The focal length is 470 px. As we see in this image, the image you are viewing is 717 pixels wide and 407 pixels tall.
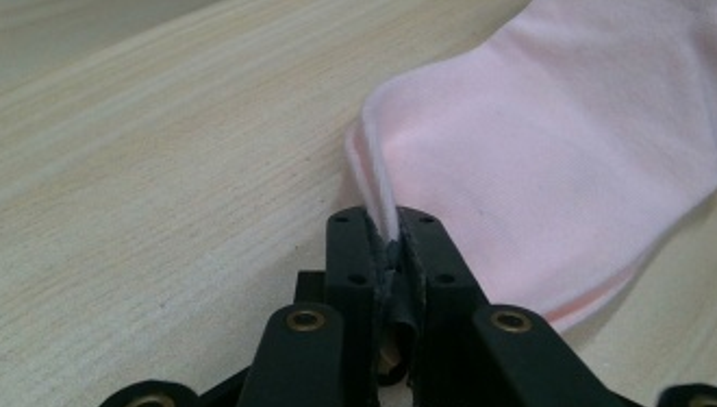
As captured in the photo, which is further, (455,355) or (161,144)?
(161,144)

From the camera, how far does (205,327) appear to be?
4.08 inches

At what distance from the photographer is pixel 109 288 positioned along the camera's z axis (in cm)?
10.5

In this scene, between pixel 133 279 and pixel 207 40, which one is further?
pixel 207 40

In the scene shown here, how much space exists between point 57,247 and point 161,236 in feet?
0.078

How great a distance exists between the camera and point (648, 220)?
129 millimetres

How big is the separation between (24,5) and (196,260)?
114mm

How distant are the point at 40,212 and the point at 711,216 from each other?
0.187m

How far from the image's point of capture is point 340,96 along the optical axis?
0.153m

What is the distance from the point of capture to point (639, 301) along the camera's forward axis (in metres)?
0.122

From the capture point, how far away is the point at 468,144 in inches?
5.33

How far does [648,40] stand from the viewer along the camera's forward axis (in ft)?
0.568

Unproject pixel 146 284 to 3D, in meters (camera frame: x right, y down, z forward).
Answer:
(-0.050, 0.019, 0.107)

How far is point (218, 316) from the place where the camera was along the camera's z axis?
0.106m

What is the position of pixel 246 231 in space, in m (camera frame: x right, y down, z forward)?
(-0.029, 0.007, 0.119)

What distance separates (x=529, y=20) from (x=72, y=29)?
0.157 metres

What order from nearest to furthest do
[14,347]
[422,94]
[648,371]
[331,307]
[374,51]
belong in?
[331,307] < [14,347] < [648,371] < [422,94] < [374,51]

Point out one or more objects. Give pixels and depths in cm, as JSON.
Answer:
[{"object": "sock", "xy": [552, 149], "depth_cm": 14.0}]
